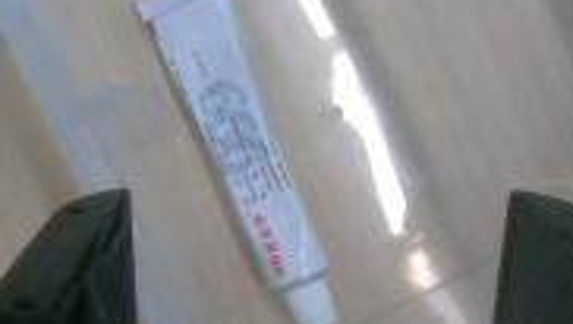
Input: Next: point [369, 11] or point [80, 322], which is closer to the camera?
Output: point [80, 322]
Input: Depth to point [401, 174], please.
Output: 25.0 cm
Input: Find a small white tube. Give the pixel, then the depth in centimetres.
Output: [243, 136], 22.9 cm
